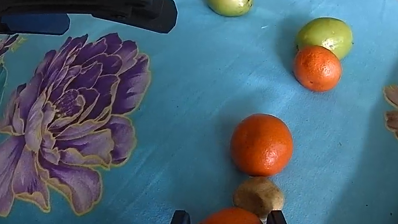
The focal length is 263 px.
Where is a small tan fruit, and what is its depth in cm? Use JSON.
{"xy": [258, 196], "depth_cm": 12.9}
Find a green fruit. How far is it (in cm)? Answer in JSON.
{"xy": [325, 36], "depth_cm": 17.7}
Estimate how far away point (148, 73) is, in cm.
19.5
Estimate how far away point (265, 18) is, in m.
0.23
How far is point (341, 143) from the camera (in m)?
0.16
